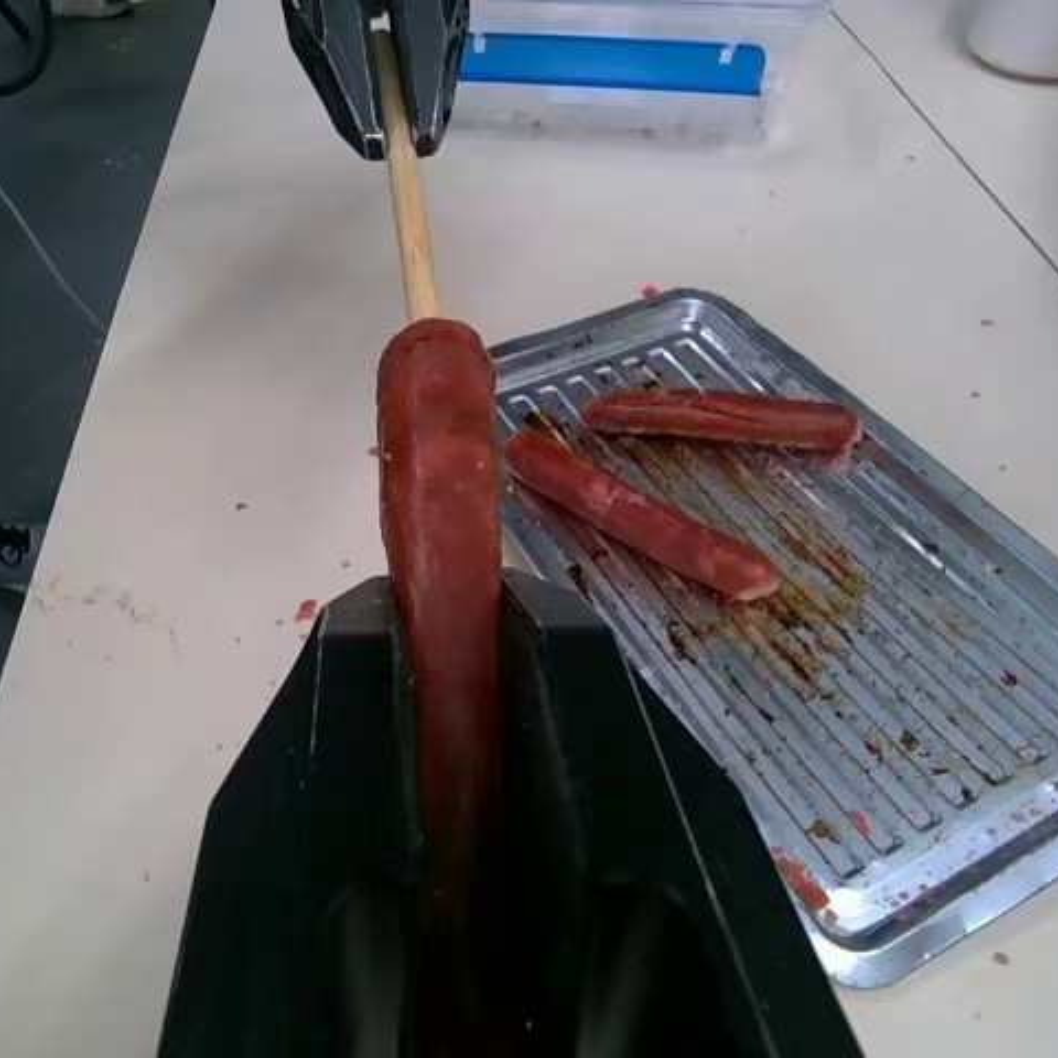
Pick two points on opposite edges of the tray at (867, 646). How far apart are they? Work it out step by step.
Physical span ~ 21.5 cm
Endpoints: (620, 309), (1044, 887)
Apparent span = sqrt((1044 - 620)**2 + (887 - 309)**2) = 717 px
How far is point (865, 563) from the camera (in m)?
0.26
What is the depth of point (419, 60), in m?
0.16
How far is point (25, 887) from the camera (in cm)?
20.1
